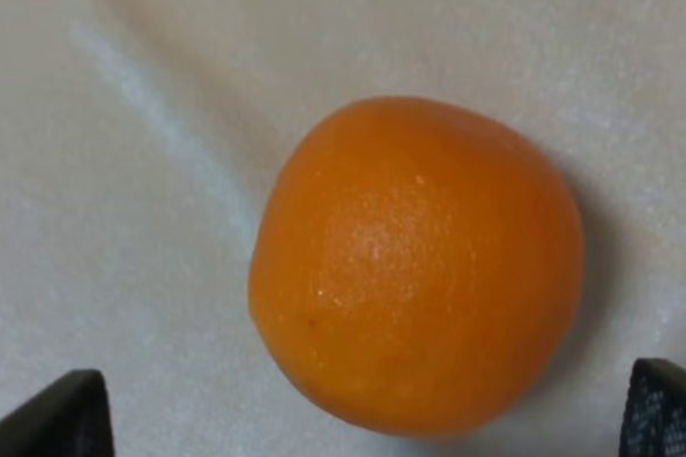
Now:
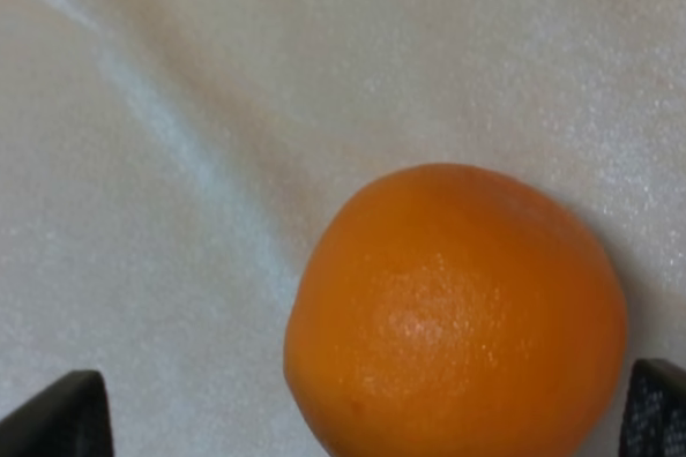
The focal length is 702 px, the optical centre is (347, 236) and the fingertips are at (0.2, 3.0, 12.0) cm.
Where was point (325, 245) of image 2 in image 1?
[284, 176]
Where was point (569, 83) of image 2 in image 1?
[523, 23]
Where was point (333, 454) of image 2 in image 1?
[296, 382]
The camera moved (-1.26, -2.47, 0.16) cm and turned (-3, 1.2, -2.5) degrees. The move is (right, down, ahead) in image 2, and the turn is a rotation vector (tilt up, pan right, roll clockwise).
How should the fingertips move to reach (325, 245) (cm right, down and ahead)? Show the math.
Same point in image 1: (284, 176)
Lens distortion: small
Without the rotation = (284, 176) rotated by (3, -1.2, 2.5) degrees = (272, 136)
Shift in y = 136 - 245 = -109 px
Pixels from centre = 136 - 236 = -100 px
Depth = (focal length * move down - pixels from centre * move ahead) / shift = (702 * (-2.47) - (-100) * 0.16) / (-109) = (-1733.94 - (-16)) / (-109) = -1717.94 / (-109) = 15.8 cm
Right of the camera = (x - centre x) * depth / focal length = (325 - 347) * 15.8 / 702 = -0.5 cm
Down from the camera = (y - centre y) * depth / focal length = (245 - 236) * 15.8 / 702 = 0.2 cm
Offset = (right, down, depth) - fingertips = (-0.5, 0.2, 15.8) - (0.2, 3.0, 12.0) = (-0.7, -2.8, 3.8) cm
Between the fingers? no
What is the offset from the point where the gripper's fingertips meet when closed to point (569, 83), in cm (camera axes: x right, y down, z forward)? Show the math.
Same point in image 1: (523, 23)
Lens distortion: small
Without the rotation = (523, 23) rotated by (3, -1.2, 2.5) degrees = (520, -9)
Shift in y = -9 - 83 = -92 px
Pixels from centre = -9 - 236 = -245 px
Depth = (focal length * move down - pixels from centre * move ahead) / shift = (702 * (-2.47) - (-245) * 0.16) / (-92) = (-1733.94 - (-39.2)) / (-92) = -1694.74 / (-92) = 18.4 cm
Right of the camera = (x - centre x) * depth / focal length = (569 - 347) * 18.4 / 702 = 5.8 cm
Down from the camera = (y - centre y) * depth / focal length = (83 - 236) * 18.4 / 702 = -4.0 cm
Offset = (right, down, depth) - fingertips = (5.8, -4.0, 18.4) - (0.2, 3.0, 12.0) = (5.6, -7.0, 6.4) cm
Between the fingers? no
